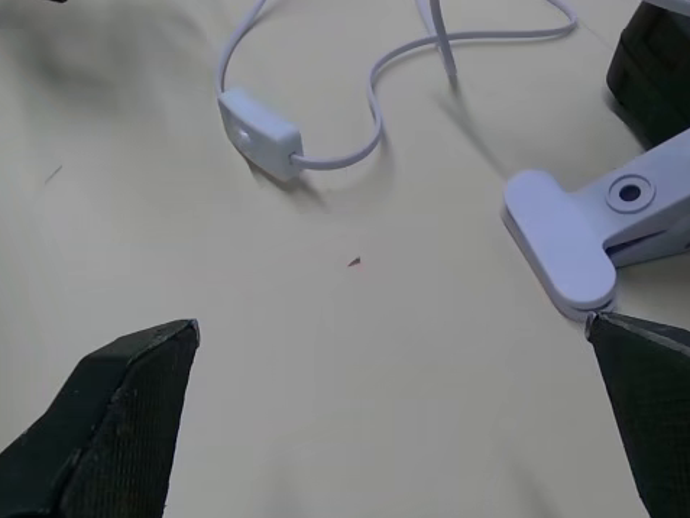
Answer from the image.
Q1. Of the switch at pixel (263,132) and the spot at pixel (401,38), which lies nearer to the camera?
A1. The switch at pixel (263,132)

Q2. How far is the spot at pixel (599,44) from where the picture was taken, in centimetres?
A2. 36.2 centimetres

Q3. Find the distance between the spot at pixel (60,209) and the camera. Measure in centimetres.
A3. 26.5 centimetres

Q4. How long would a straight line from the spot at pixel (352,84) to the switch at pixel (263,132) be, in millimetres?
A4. 91 millimetres

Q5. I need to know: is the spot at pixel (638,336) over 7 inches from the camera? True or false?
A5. False

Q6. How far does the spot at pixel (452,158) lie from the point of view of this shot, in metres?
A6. 0.295 metres

